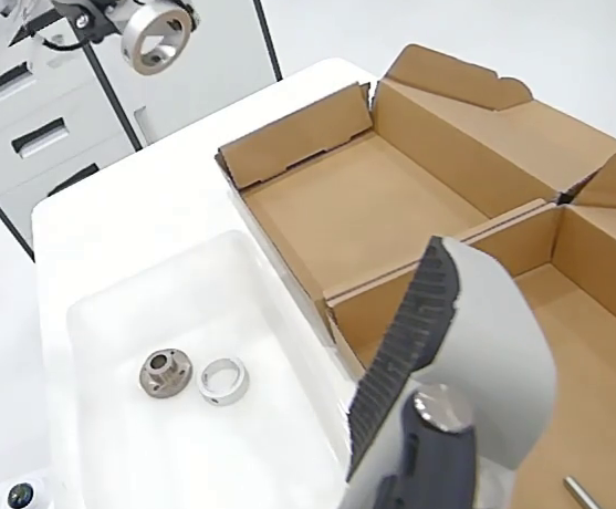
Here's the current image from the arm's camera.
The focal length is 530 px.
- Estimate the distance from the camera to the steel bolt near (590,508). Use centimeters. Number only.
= 38.6
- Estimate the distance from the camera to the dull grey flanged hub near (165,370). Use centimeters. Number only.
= 51.0
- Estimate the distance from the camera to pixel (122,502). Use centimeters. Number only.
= 44.3
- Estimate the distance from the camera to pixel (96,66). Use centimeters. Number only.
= 102.1
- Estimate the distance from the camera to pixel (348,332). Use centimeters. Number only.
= 49.3
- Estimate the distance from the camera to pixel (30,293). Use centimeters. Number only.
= 173.8
